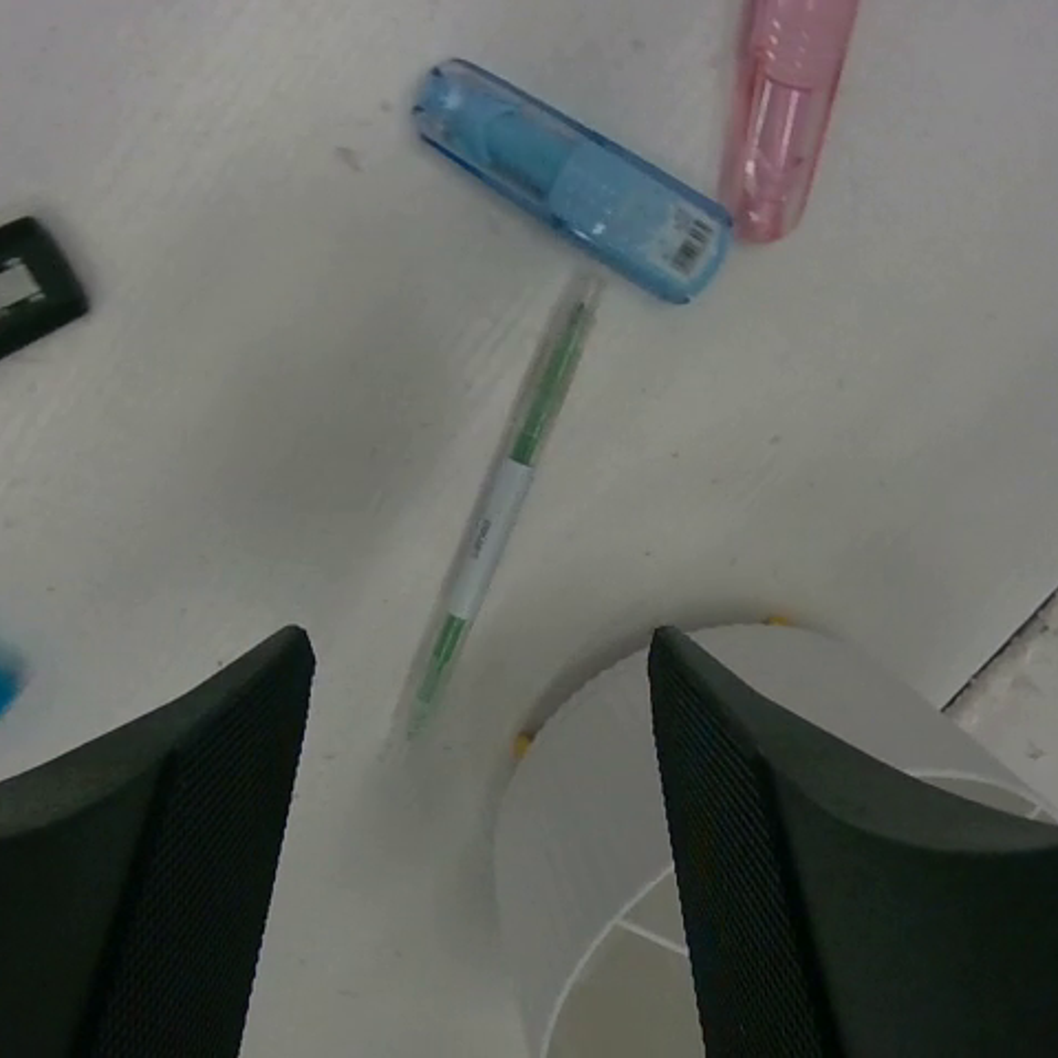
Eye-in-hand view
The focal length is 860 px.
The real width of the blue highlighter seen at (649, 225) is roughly 24 mm.
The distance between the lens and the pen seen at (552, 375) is 235 mm.
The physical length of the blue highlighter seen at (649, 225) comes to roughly 84 mm.
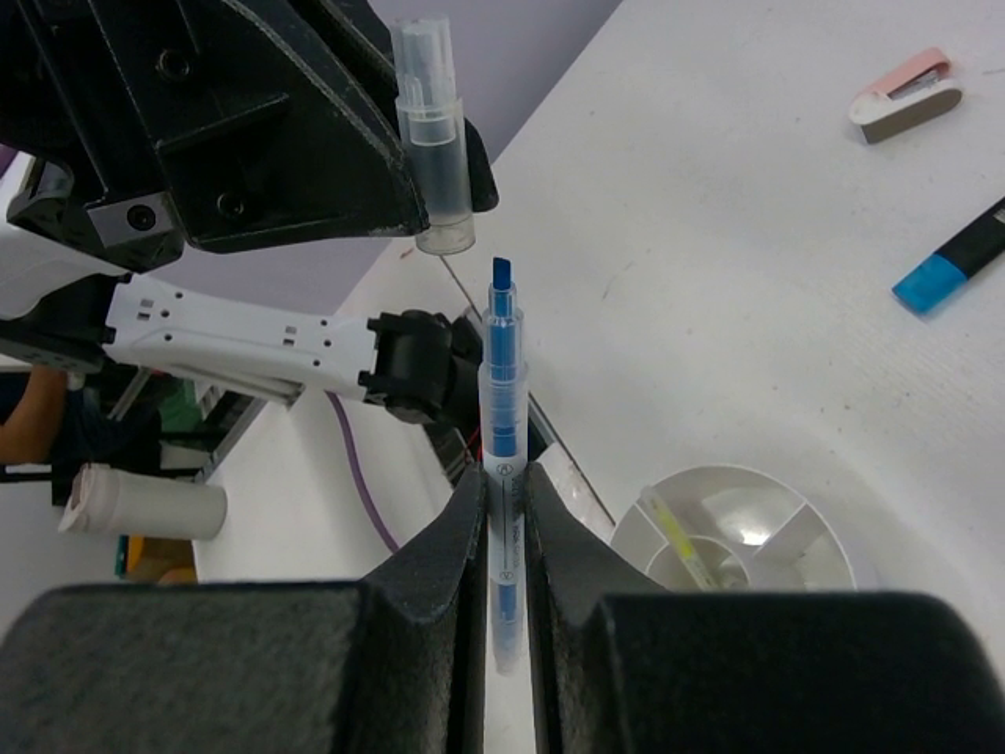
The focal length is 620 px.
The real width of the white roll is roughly 77 mm.
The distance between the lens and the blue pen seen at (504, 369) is 122 mm.
